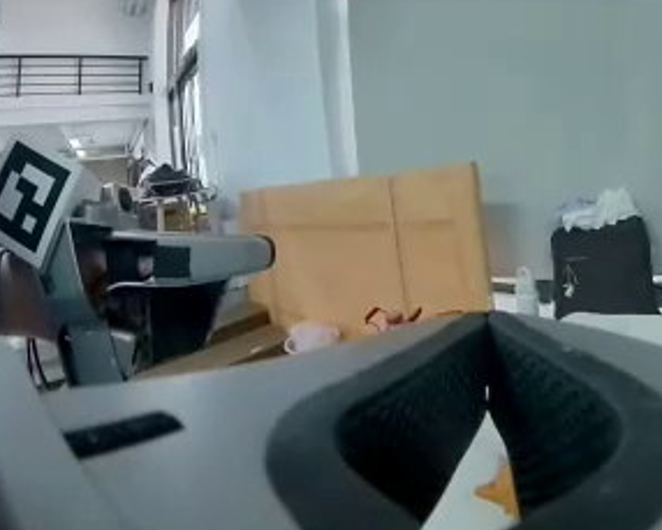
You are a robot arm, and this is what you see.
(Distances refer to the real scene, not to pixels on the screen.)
Prompt: For the log: distance between the spot at 653,105 and the spot at 653,133?
Response: 0.091 meters

Prompt: Distance of the spot at 628,190 from the lens?
Response: 0.821 meters

Prompt: Please identify which of the spot at 561,244 and the spot at 653,105 is nearest the camera.
Response: The spot at 653,105

Prompt: For this image, determine the depth of the spot at 653,133.
Response: 0.685 meters

Prompt: Which sits further from the lens, the spot at 186,130 or the spot at 339,373?
Response: The spot at 186,130

